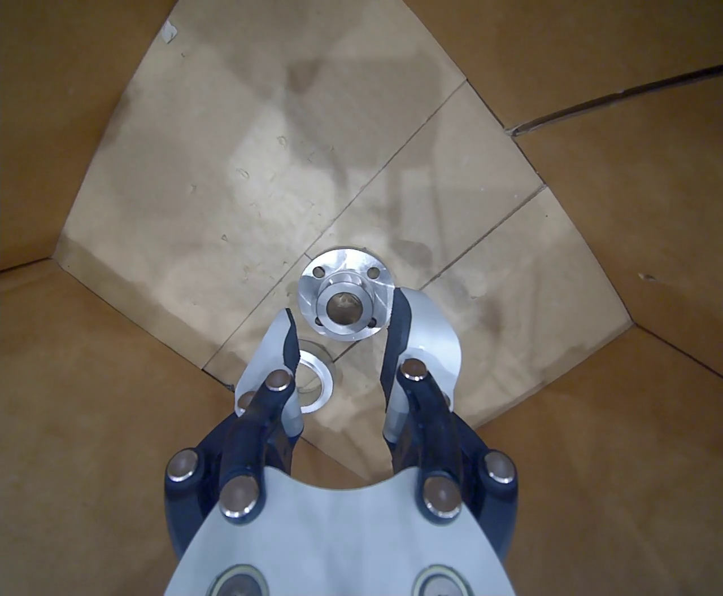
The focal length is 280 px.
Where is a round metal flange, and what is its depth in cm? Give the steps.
Location: (345, 300)
Endpoints: (338, 340), (352, 248)
Span in the image = √((352 - 338)² + (340 - 248)²) = 93 px
Physical span ≈ 5.7 cm
Distance = focal length · physical span / span in the image = 280 · 5.7 / 93 = 17.2 cm
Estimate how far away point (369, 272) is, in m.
0.158
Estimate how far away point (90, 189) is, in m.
0.143
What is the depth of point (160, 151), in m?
0.135
